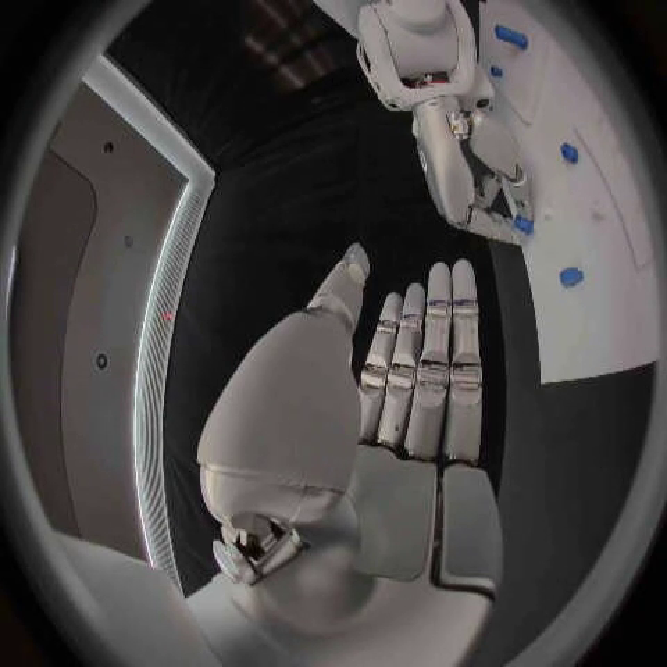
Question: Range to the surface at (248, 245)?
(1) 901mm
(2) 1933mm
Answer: 1

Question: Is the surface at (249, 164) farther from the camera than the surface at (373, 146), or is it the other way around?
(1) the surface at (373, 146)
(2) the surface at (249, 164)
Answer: 2

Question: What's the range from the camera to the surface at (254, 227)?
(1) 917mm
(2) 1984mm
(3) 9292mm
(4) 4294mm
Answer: 1

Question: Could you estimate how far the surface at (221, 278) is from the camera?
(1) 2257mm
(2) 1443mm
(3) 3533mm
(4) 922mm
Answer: 4

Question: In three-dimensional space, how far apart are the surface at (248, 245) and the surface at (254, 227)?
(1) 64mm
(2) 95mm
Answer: 2

